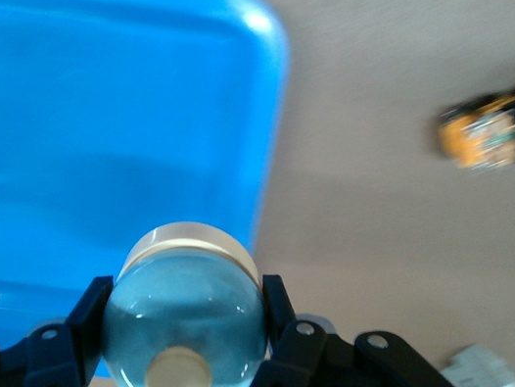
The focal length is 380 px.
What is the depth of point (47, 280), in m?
0.27
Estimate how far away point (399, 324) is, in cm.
29.1
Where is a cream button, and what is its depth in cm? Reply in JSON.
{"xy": [179, 369], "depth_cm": 11.3}
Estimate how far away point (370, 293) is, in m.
0.28
